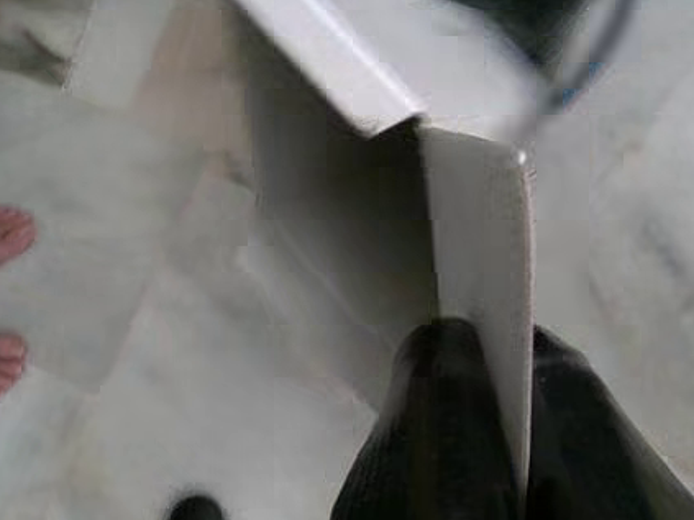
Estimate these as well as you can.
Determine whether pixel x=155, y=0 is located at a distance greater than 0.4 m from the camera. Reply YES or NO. YES.
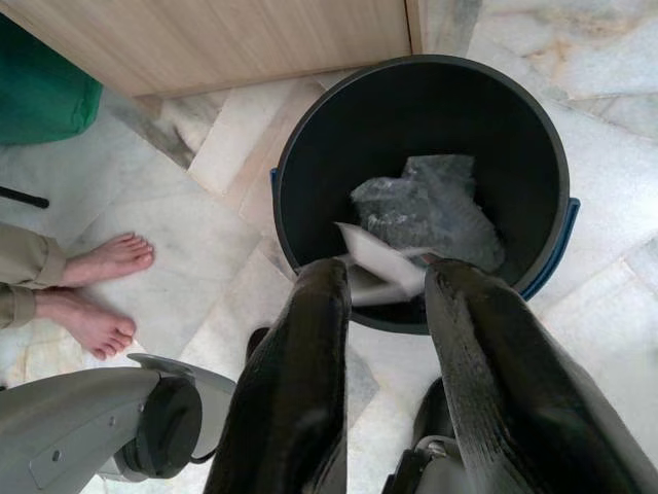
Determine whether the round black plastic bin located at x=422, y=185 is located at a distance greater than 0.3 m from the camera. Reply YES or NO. YES.
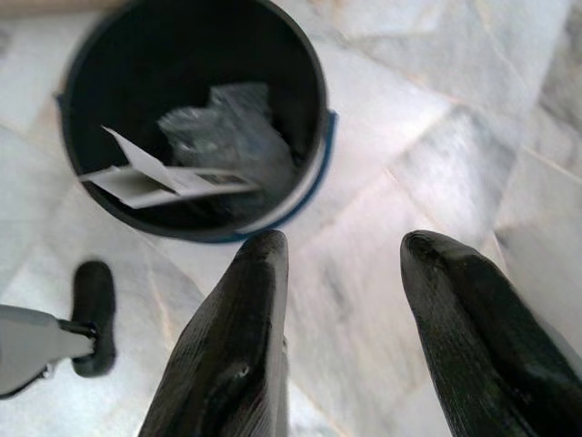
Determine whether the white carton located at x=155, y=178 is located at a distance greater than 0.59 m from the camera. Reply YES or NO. NO.
